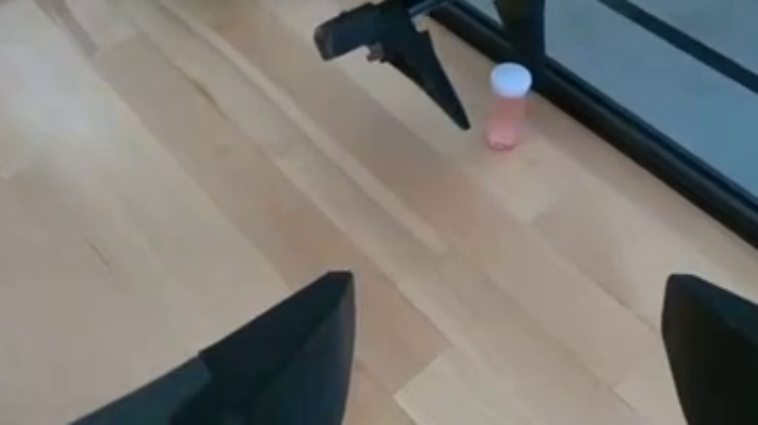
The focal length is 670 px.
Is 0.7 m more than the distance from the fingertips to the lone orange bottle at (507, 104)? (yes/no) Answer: Yes.
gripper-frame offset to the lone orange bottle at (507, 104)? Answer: Right by 0.028 m / down by 0.037 m / forward by 0.345 m.
